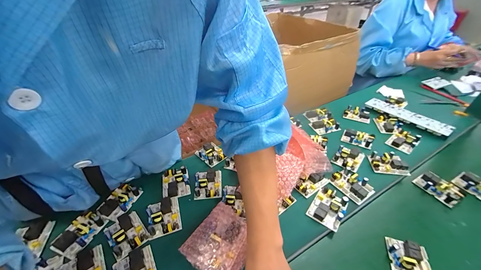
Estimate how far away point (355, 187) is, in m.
0.462
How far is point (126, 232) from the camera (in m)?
0.382
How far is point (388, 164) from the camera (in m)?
0.510
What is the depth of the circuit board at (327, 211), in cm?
42.9
